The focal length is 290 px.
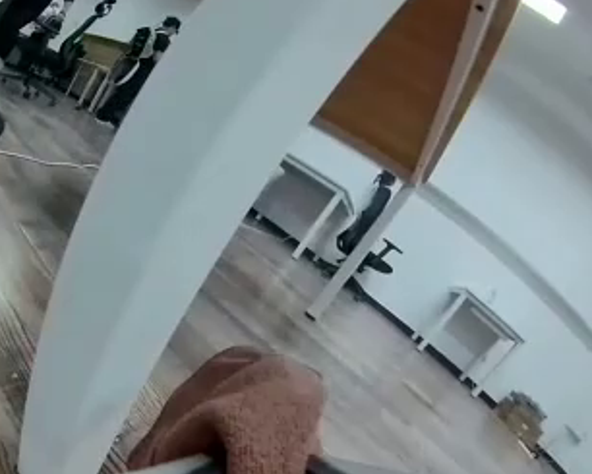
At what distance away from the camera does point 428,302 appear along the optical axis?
301.8 cm

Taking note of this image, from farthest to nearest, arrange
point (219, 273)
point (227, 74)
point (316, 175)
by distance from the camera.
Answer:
point (316, 175)
point (219, 273)
point (227, 74)

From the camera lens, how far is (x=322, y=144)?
348.9 centimetres

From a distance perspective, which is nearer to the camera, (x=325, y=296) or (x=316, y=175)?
(x=325, y=296)

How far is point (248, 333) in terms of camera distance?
0.683m

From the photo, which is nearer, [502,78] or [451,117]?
[451,117]

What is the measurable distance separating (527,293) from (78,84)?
25.485ft

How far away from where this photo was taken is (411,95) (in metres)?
0.723

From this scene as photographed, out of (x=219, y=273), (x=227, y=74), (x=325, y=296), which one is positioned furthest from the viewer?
(x=325, y=296)

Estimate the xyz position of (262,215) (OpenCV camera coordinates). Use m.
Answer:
(-0.420, -0.273, 3.705)

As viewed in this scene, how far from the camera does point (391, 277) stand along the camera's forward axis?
315.4 cm

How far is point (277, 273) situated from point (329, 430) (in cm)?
106.0

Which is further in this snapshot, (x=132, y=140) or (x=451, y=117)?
(x=451, y=117)

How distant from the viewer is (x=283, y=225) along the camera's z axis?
362.4 centimetres

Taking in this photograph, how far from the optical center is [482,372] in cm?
273.9

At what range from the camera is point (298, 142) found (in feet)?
11.711

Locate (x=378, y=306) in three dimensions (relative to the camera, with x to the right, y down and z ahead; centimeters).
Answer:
(93.2, 75.3, 316.2)

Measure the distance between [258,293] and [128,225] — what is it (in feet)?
3.131

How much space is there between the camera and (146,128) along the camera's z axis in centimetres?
10.7

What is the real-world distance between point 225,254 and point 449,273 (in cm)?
265.6

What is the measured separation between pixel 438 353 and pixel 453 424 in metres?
2.060

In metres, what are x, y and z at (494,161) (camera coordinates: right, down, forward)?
(2.113, -0.892, 2.924)

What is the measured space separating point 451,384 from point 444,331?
0.943 metres
